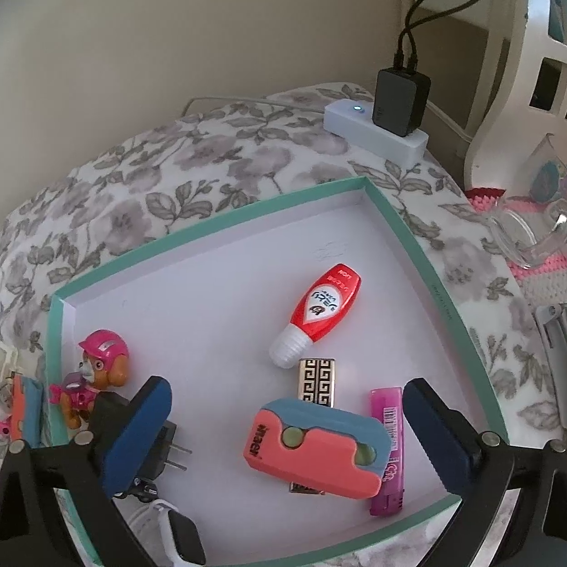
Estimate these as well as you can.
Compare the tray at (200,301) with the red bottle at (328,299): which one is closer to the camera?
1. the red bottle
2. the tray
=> 1
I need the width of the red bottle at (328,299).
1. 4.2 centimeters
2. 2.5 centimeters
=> 2
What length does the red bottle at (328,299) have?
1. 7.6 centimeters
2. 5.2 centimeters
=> 1
